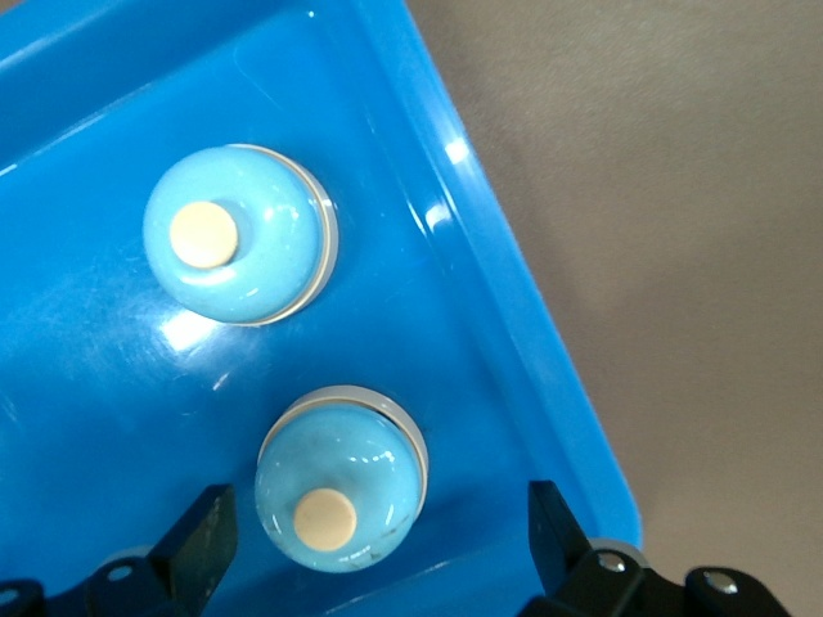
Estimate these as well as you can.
Right now, the cream button seen at column 203, row 238 is 97 millimetres from the gripper tips.
